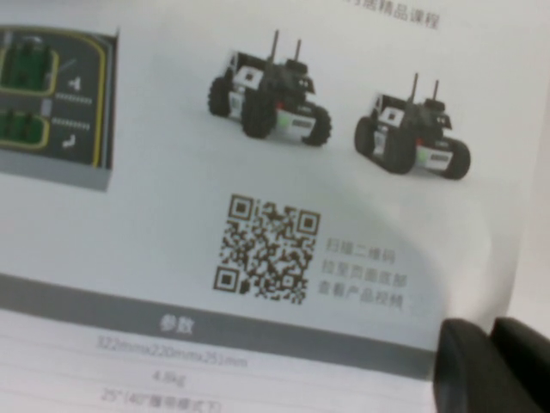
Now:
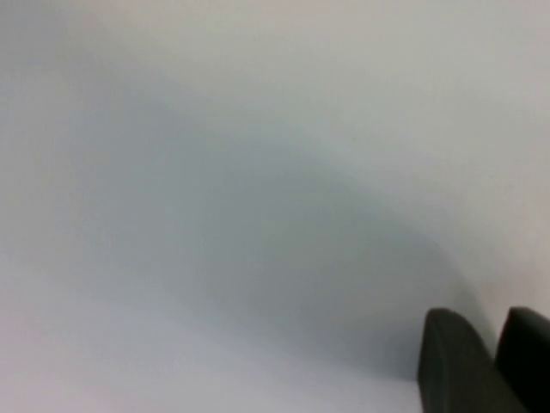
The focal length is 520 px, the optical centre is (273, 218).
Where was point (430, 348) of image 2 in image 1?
on the gripper
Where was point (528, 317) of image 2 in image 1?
on the gripper
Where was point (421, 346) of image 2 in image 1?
on the gripper
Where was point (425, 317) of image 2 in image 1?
on the gripper
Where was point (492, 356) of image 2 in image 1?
on the gripper
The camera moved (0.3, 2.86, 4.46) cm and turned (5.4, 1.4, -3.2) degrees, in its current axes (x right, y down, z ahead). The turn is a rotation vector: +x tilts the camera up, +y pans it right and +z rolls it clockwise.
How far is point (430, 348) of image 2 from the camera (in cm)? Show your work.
Same point in image 1: it moves with the camera, so can't triangulate
Depth by eye ≈ 10.8 cm
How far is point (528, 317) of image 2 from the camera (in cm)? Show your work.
Same point in image 1: it moves with the camera, so can't triangulate
Depth by eye ≈ 11.2 cm
